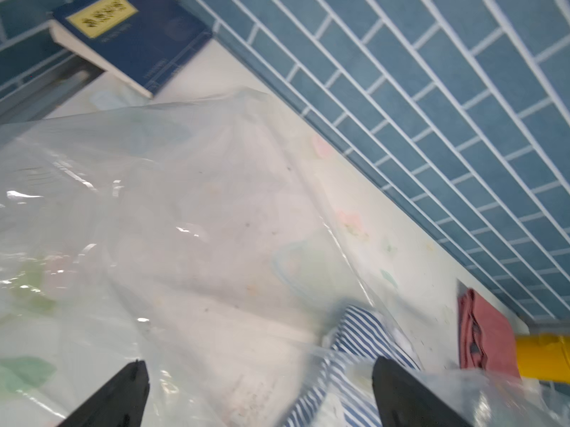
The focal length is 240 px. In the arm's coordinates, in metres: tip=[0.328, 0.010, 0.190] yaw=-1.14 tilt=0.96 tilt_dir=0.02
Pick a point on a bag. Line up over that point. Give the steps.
Bag: pixel (146, 203)
Going straight down, the gripper lands at: (169, 337)
Gap right in the picture ≈ -0.043 m
Gap up in the picture ≈ 0.133 m
Picture right, in the arm's axes = (cos(yaw), sin(yaw)) = (cos(-1.14), sin(-1.14)) = (0.418, -0.909)
Picture up, in the arm's axes = (-sin(yaw), cos(yaw)) = (0.909, 0.418)
Move = gap right * picture right + gap up * picture up = -0.043 * (0.418, -0.909) + 0.133 * (0.909, 0.418) = (0.103, 0.095) m
Goal = tip + move = (0.328, 0.010) + (0.103, 0.095) = (0.431, 0.105) m
Distance to move = sqrt(0.103^2 + 0.095^2) = 0.140 m
Lined up before the move (within 0.02 m)? 0.140 >= 0.02, so no
